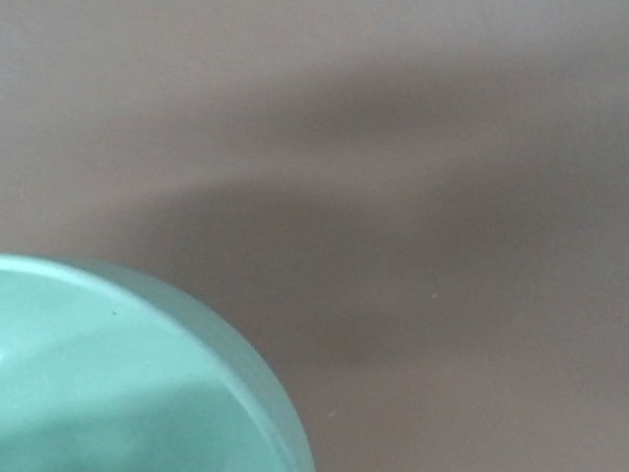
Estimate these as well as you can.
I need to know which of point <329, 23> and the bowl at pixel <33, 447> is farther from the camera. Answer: point <329, 23>
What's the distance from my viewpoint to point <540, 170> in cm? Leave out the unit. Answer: 27.9
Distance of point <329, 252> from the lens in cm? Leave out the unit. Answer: 31.1
